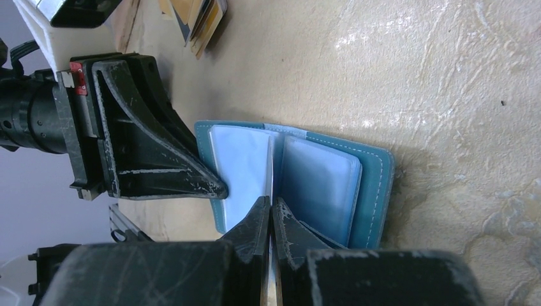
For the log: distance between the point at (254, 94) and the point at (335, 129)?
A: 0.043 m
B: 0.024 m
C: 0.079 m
C
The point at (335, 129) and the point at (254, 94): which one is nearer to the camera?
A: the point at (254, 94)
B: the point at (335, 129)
B
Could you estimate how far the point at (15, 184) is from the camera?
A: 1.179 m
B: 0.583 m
B
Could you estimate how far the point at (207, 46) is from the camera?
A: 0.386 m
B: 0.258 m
B
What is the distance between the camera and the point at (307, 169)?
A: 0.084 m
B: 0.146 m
B
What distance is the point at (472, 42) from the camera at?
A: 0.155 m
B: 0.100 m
B
